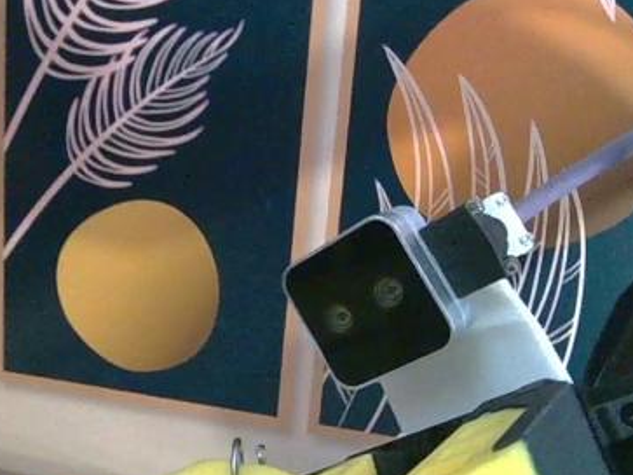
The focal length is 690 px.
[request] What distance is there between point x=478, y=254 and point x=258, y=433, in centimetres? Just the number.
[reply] 54.8
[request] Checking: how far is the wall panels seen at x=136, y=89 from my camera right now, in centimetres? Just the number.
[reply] 65.7
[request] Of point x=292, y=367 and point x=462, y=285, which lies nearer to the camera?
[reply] point x=462, y=285
